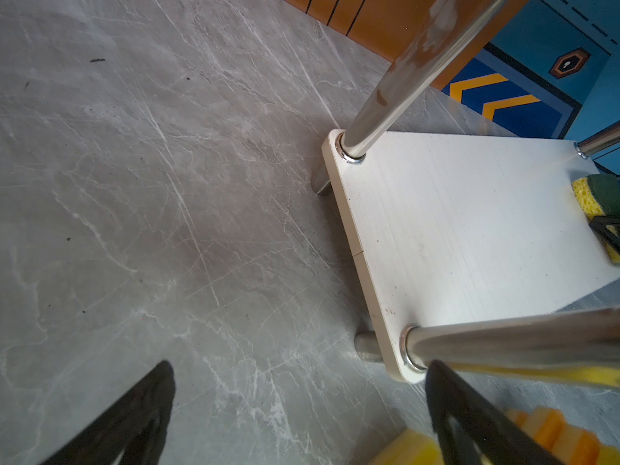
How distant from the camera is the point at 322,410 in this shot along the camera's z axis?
0.710ft

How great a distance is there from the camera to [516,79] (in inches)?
18.13

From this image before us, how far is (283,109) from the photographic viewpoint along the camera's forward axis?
30.7cm

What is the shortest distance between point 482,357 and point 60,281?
26.8cm

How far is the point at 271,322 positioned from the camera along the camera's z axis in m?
0.223

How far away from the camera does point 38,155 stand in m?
0.195

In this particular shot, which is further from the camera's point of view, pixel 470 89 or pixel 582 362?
pixel 470 89

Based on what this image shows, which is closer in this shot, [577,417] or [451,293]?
[451,293]

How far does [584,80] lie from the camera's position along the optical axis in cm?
44.7

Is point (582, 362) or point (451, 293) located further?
point (451, 293)

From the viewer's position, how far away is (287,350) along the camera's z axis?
8.66 inches

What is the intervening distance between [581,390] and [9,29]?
0.714 m

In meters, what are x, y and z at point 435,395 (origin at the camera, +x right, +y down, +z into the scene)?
(0.044, 0.053, 0.093)

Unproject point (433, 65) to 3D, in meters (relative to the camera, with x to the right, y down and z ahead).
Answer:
(0.070, -0.089, 0.149)

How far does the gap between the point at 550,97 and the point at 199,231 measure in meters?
0.629

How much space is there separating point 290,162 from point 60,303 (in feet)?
0.717

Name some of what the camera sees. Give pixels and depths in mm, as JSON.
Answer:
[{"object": "floor", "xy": [100, 202], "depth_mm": 201}]

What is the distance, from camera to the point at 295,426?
20.5cm
